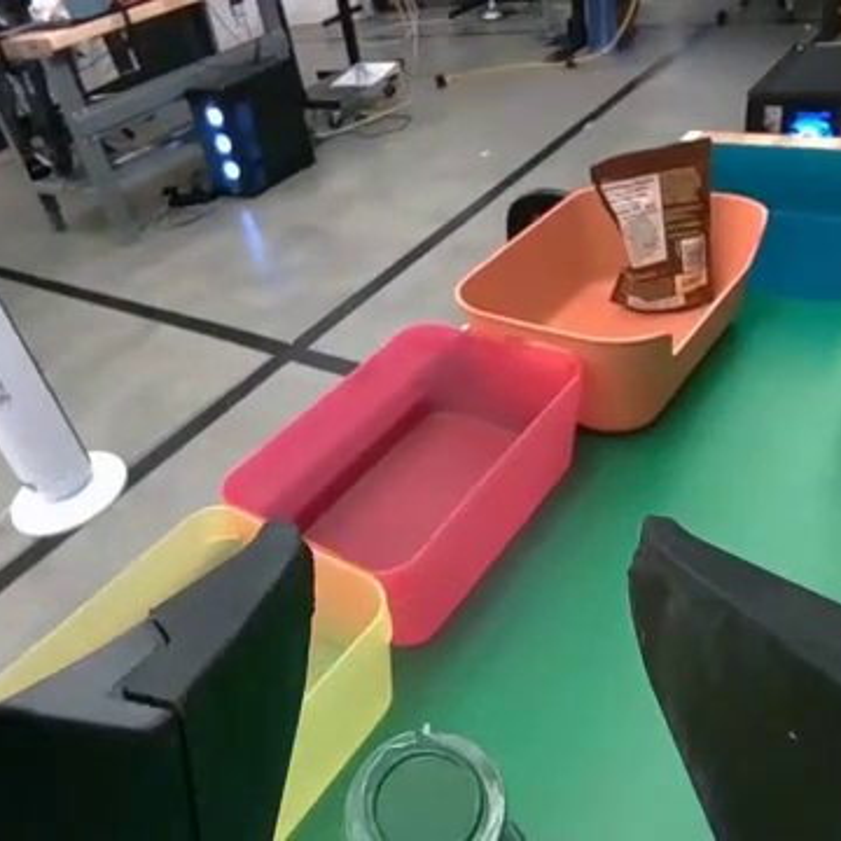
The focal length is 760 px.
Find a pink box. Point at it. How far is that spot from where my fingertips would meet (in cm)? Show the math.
Where the fingertips would meet: pixel (469, 559), depth ≈ 11.0 cm
Pink box: pixel (409, 470), depth ≈ 48.3 cm
Forward = object depth - fingertip depth = 48.3 - 11.0 = 37.3 cm
Right of the fingertips ≈ -0.3 cm
Down from the fingertips ≈ 0.9 cm
Straight-line distance = √(forward² + right² + down²) = √(37.3² + (-0.3)² + 0.9²) = 37.3 cm
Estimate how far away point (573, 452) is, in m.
0.47
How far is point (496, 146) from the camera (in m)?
3.50
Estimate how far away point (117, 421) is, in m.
2.23
